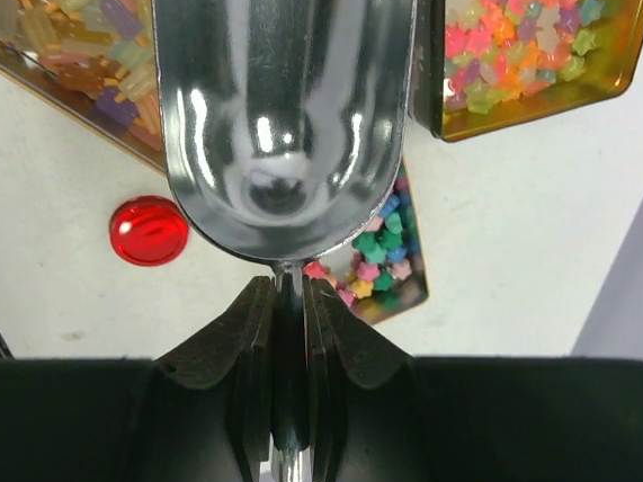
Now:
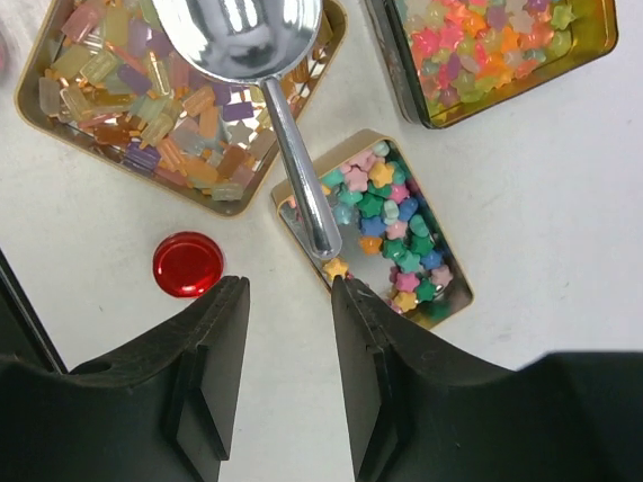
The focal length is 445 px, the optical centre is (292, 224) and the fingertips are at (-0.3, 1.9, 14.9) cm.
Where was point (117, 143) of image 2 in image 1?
[88, 90]
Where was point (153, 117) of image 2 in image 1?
[138, 67]
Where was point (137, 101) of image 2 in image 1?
[120, 44]
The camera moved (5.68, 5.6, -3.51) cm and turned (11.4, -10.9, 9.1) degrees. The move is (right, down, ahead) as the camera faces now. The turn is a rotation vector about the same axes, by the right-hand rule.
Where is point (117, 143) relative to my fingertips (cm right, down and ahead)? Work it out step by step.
In image 1: (88, 90)
Lens distortion: small
Without the rotation = (88, 90) rotated by (-11.4, 10.9, -9.1) degrees = (178, 212)
Shift in y = 212 - 143 = 69 px
Pixels from centre = 212 - 224 = -12 px
Depth = (focal length * move down - pixels from centre * move ahead) / shift = (445 * 5.6 - (-12) * (-3.51)) / 69 = (2492 - 42.12) / 69 = 2449.88 / 69 = 35.5 cm
Right of the camera = (x - centre x) * depth / focal length = (117 - 292) * 35.5 / 445 = -14.0 cm
Down from the camera = (y - centre y) * depth / focal length = (143 - 224) * 35.5 / 445 = -6.5 cm
From the fingertips = (right, down, depth) - fingertips = (-14.0, -6.5, 35.5) - (-0.3, 1.9, 14.9) = (-13.7, -8.4, 20.6) cm
Between the fingers? no
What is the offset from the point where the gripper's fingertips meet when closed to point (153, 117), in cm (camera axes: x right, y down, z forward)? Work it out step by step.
In image 1: (138, 67)
Lens distortion: small
Without the rotation = (138, 67) rotated by (-11.4, 10.9, -9.1) degrees = (218, 183)
Shift in y = 183 - 117 = 66 px
Pixels from centre = 183 - 224 = -41 px
Depth = (focal length * move down - pixels from centre * move ahead) / shift = (445 * 5.6 - (-41) * (-3.51)) / 66 = (2492 - 143.91) / 66 = 2348.09 / 66 = 35.6 cm
Right of the camera = (x - centre x) * depth / focal length = (153 - 292) * 35.6 / 445 = -11.1 cm
Down from the camera = (y - centre y) * depth / focal length = (117 - 224) * 35.6 / 445 = -8.6 cm
From the fingertips = (right, down, depth) - fingertips = (-11.1, -8.6, 35.6) - (-0.3, 1.9, 14.9) = (-10.8, -10.5, 20.7) cm
Between the fingers? no
